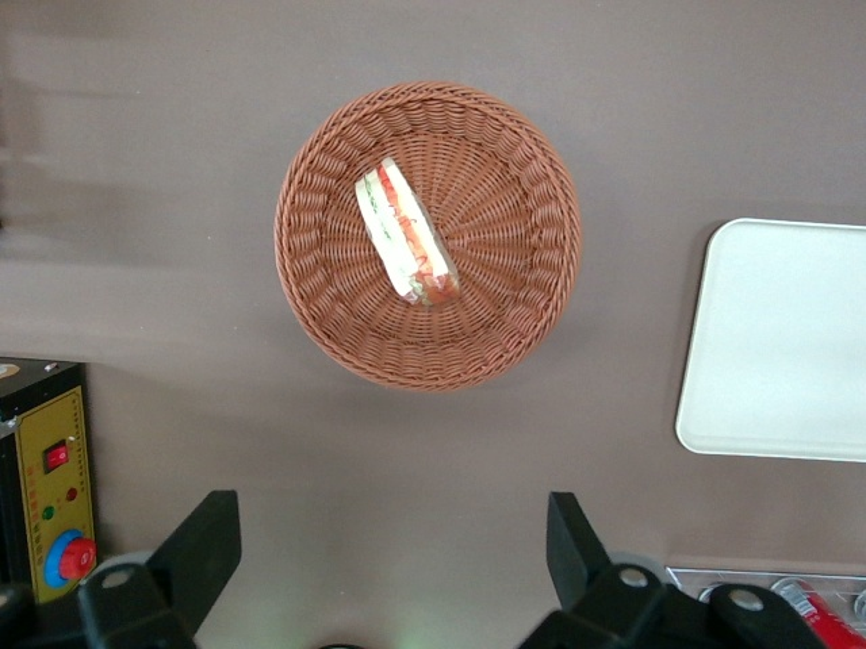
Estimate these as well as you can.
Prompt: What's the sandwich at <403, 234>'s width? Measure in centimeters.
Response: 5.2

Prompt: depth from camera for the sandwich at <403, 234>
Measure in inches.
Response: 17.9

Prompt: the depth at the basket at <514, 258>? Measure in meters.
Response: 0.543

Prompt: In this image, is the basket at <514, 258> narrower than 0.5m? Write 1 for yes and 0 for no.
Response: 1

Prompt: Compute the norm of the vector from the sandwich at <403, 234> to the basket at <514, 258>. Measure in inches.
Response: 5.6

